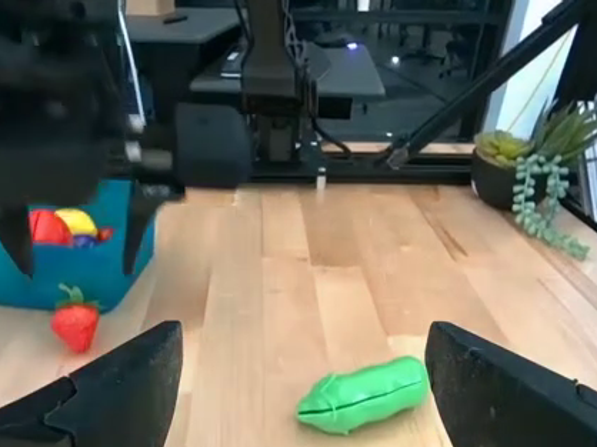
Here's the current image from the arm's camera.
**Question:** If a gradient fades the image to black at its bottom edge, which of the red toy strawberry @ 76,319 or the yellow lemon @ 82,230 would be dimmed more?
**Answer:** the red toy strawberry

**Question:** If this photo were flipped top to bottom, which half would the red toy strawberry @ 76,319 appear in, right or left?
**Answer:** left

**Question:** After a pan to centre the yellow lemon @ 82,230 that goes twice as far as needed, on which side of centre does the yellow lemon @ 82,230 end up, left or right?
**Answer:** right

